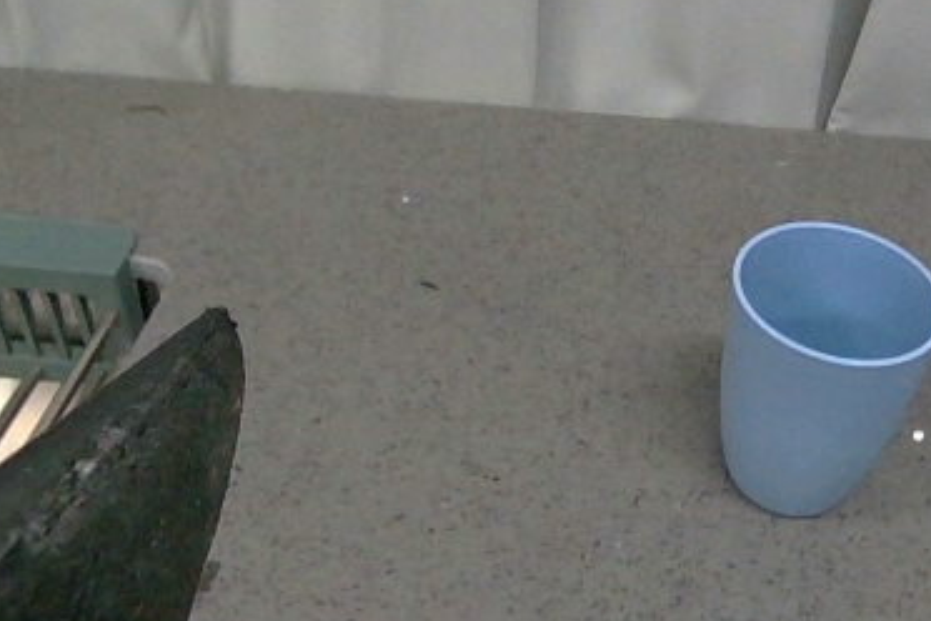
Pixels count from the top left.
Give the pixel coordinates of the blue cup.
829,369
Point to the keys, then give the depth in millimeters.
This photo doesn't show any keys.
